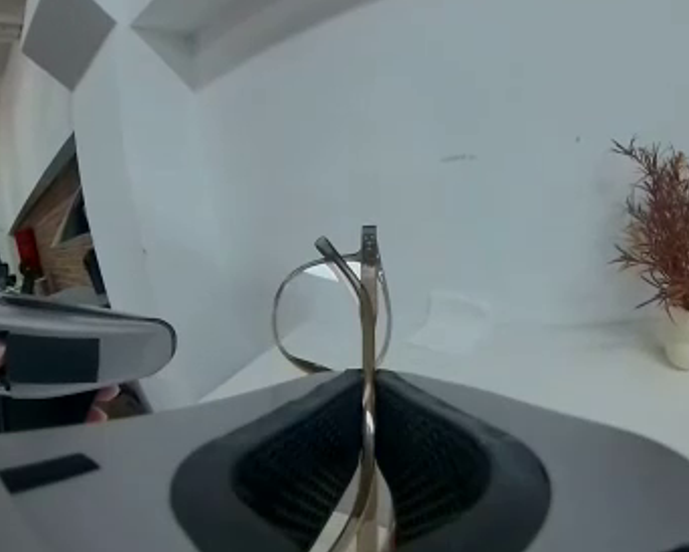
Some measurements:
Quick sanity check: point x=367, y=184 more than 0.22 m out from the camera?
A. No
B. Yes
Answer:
B. Yes
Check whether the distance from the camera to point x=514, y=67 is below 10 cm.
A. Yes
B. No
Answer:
B. No
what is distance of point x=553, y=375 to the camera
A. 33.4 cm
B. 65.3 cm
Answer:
A. 33.4 cm
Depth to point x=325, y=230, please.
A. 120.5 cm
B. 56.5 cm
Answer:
B. 56.5 cm
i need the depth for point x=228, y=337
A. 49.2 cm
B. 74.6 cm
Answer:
B. 74.6 cm
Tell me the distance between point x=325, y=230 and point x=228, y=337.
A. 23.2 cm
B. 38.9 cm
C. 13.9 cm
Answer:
B. 38.9 cm
